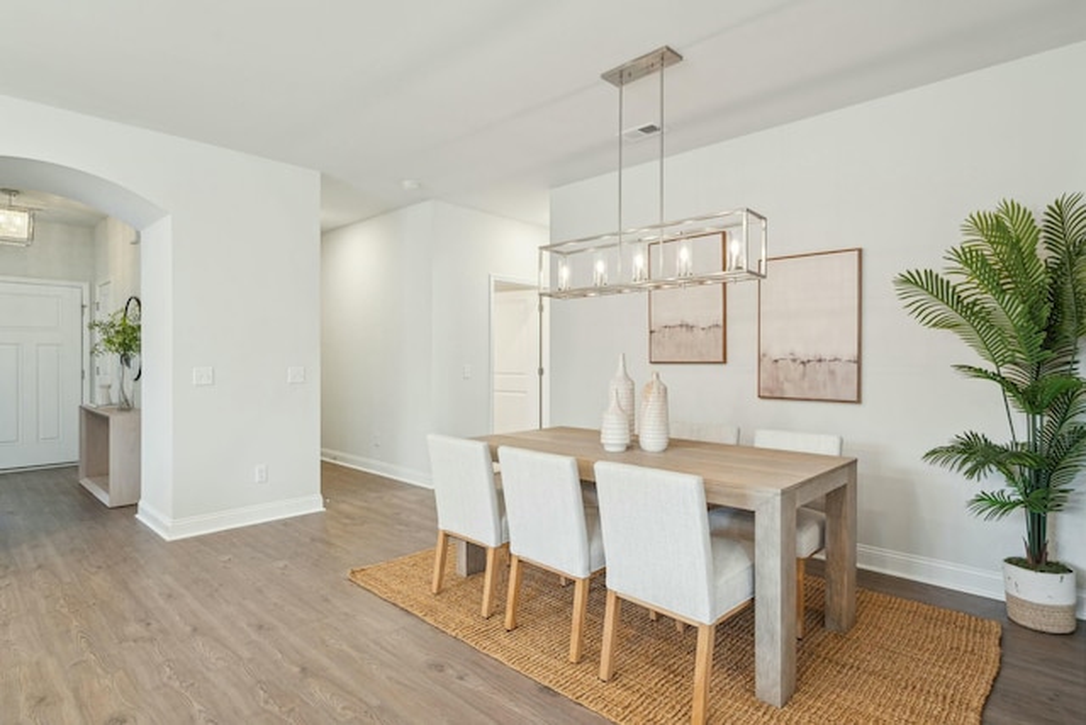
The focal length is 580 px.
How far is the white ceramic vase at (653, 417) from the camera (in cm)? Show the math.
Edge pixels: (653, 372), (653, 452)
True size: about 38.2 cm
Apparent size = 452 - 372 = 80 px
Distance from the camera = focal length * true size / apparent size = 580 * 38.2 / 80 = 276.9 cm
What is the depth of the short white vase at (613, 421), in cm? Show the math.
Edge pixels: (615, 391), (615, 452)
True size: about 29.3 cm
Apparent size = 452 - 391 = 61 px
Distance from the camera = focal length * true size / apparent size = 580 * 29.3 / 61 = 278.6 cm
